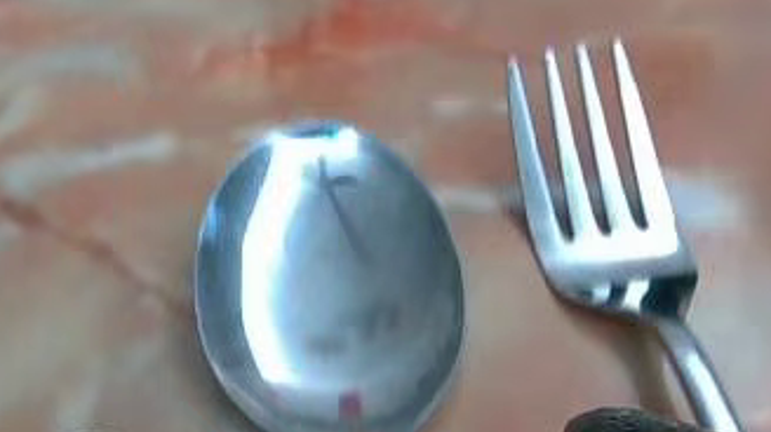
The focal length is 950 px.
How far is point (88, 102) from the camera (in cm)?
20.4
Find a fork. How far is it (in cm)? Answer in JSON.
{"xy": [626, 264], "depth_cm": 14.5}
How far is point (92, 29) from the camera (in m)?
0.23
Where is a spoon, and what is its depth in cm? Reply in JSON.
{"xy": [327, 271], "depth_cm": 14.0}
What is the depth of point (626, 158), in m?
0.17
